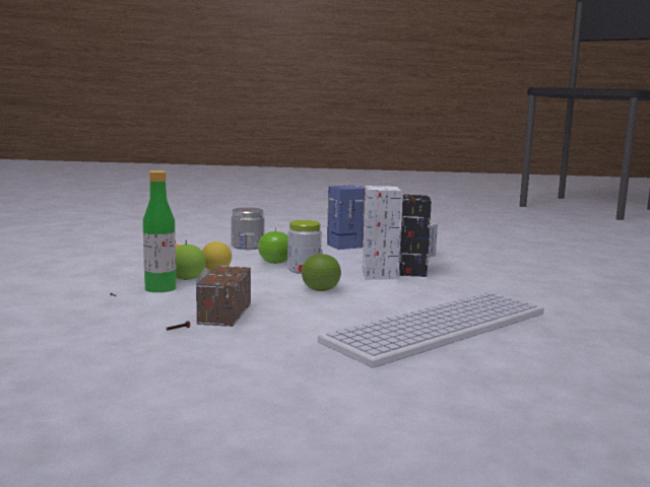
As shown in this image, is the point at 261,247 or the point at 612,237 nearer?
the point at 261,247

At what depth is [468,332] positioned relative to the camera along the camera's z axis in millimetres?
1077

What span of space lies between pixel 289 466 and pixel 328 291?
656 mm

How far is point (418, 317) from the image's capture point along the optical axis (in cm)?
113.1

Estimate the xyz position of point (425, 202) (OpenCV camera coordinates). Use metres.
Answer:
(0.218, -0.090, 1.430)

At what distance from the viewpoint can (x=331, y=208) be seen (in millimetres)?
1730

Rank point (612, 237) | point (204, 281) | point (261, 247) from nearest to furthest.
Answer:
point (204, 281) < point (261, 247) < point (612, 237)

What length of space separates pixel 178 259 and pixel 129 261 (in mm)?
236

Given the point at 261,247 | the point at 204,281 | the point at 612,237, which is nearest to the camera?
the point at 204,281

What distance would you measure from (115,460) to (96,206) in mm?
1704

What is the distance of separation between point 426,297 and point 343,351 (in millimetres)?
358

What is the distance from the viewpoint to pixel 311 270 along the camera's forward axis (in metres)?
1.302

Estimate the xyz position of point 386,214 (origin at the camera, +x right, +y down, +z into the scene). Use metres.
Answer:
(0.131, -0.062, 1.404)

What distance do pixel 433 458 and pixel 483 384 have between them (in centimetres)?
22.1

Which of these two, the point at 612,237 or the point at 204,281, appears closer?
the point at 204,281

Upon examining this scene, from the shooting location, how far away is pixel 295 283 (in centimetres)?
138.7

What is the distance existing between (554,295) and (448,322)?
13.90 inches

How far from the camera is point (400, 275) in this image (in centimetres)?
146.9

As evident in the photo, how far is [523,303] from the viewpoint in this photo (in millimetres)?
1221

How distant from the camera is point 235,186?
2.914m

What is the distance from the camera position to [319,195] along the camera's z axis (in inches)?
106.80

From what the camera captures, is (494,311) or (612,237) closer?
(494,311)

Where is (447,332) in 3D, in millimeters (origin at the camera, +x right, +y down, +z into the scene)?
(198, 144, 1058)
